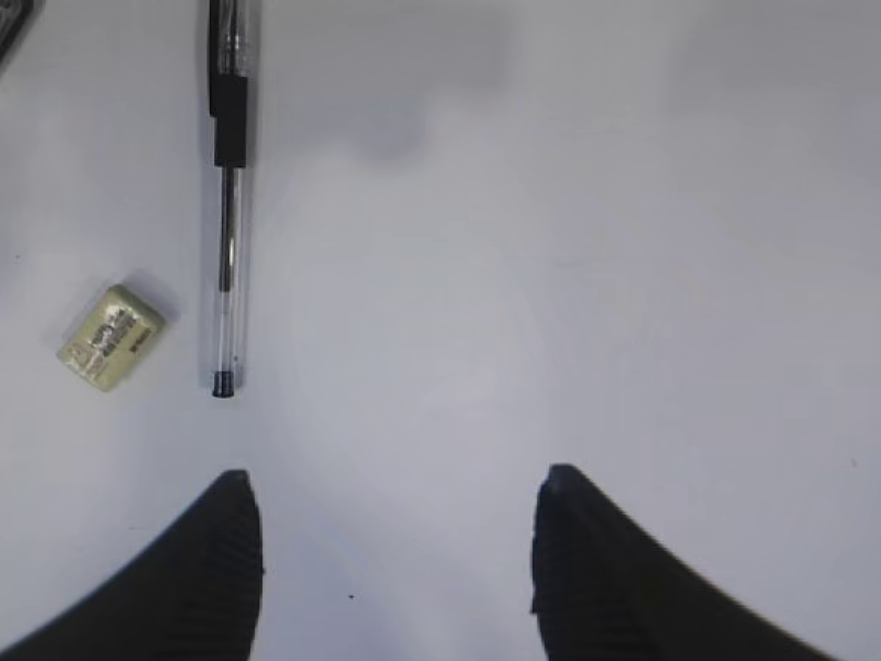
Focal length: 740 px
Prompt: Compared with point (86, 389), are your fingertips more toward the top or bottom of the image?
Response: The fingertips are nearer the bottom of the image than point (86, 389).

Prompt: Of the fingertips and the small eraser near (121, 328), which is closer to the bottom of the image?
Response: The fingertips are closer to the bottom edge than the small eraser near (121, 328).

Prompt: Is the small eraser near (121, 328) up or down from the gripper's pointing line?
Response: Go down.

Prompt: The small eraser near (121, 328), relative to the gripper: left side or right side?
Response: Left, as far as I can tell.

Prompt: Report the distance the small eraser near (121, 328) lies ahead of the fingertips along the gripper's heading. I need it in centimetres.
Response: 14 cm more.

